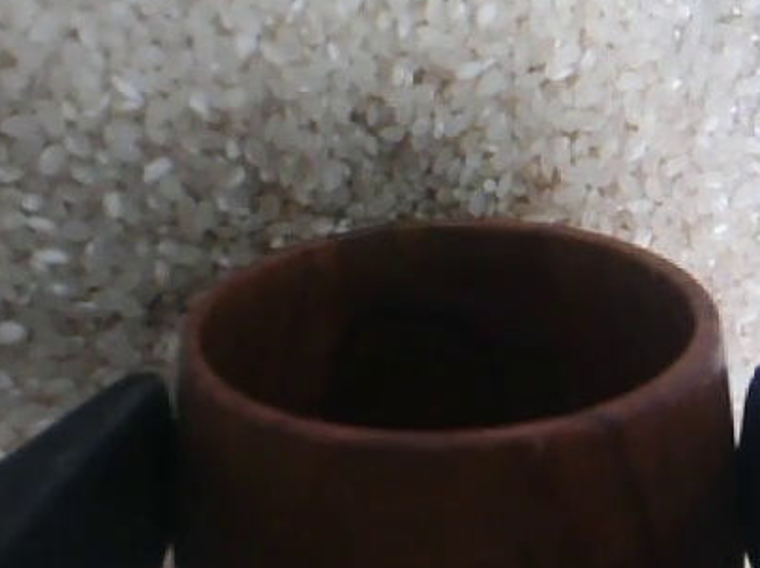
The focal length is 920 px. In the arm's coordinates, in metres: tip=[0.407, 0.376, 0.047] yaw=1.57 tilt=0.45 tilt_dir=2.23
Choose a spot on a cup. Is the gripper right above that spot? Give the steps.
Cup: pixel (455, 499)
Spot straight below the gripper: (456, 493)
Error right in the image ~ -0.014 m
Error up in the image ~ 0.014 m
Image right, in the arm's axes = (cos(yaw), sin(yaw)) = (cos(1.57), sin(1.57)) = (0.001, 1.000)
Image up, in the arm's axes = (-sin(yaw), cos(yaw)) = (-1.000, 0.001)
Move = error right * image right + error up * image up = -0.014 * (0.001, 1.000) + 0.014 * (-1.000, 0.001) = (-0.014, -0.014) m
New position = tip + move = (0.407, 0.376) + (-0.014, -0.014) = (0.393, 0.362) m
Length of the move = sqrt((-0.014)**2 + (-0.014)**2) = 0.01980 m
Lined up (within 0.02 m)? 0.01980 < 0.02, so yes
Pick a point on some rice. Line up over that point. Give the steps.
Rice: pixel (222, 47)
Spot straight below the gripper: (456, 493)
Error right in the image ~ -0.026 m
Error up in the image ~ 0.058 m
Image right, in the arm's axes = (cos(yaw), sin(yaw)) = (cos(1.57), sin(1.57)) = (0.001, 1.000)
Image up, in the arm's axes = (-sin(yaw), cos(yaw)) = (-1.000, 0.001)
Move = error right * image right + error up * image up = -0.026 * (0.001, 1.000) + 0.058 * (-1.000, 0.001) = (-0.058, -0.026) m
New position = tip + move = (0.407, 0.376) + (-0.058, -0.026) = (0.349, 0.350) m
Length of the move = sqrt((-0.058)**2 + (-0.026)**2) = 0.064 m
Already lined up (within 0.02 m)? 0.064 >= 0.02, so no
